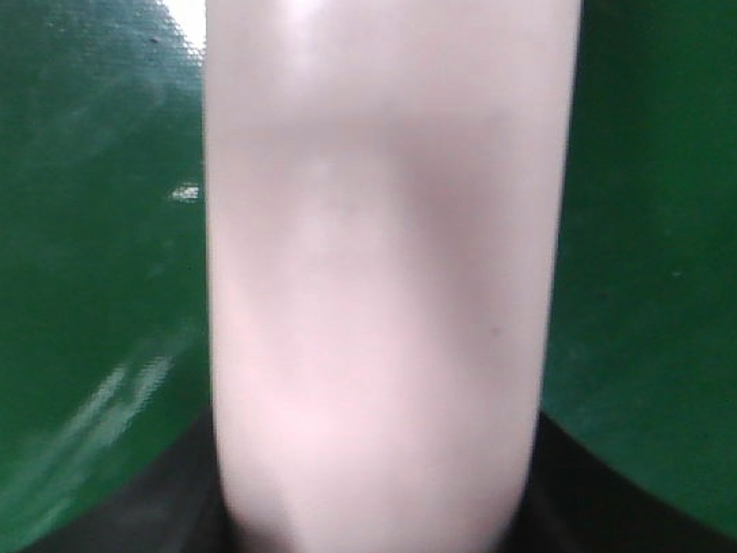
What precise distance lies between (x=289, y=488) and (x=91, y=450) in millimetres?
116

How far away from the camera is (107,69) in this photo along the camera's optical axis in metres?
0.137

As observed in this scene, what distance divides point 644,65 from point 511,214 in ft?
0.245

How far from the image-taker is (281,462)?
0.080m

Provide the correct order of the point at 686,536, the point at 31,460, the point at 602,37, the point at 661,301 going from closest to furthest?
1. the point at 686,536
2. the point at 602,37
3. the point at 661,301
4. the point at 31,460

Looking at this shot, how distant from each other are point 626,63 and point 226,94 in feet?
0.289

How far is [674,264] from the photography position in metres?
0.150

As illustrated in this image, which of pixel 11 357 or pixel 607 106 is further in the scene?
pixel 11 357

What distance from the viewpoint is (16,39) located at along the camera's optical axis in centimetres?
13.6

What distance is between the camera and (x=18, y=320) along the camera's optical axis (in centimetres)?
16.1

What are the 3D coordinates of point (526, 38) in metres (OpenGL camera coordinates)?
(0.018, 0.028, -0.077)

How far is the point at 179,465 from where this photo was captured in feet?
0.289

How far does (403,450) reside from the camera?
0.079 m

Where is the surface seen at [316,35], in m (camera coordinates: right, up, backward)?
(-0.006, 0.028, -0.075)

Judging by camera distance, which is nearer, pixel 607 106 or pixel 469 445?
pixel 469 445

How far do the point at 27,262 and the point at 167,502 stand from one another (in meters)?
0.099

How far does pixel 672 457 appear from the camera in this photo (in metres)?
0.168

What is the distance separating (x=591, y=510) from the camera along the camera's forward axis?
0.075 meters

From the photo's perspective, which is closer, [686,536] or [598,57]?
[686,536]

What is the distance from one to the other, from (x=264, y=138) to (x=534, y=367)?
0.145 ft

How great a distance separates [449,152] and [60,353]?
4.91 inches

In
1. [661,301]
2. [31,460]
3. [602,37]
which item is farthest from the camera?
[31,460]

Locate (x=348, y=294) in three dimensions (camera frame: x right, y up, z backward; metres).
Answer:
(-0.002, -0.002, -0.078)
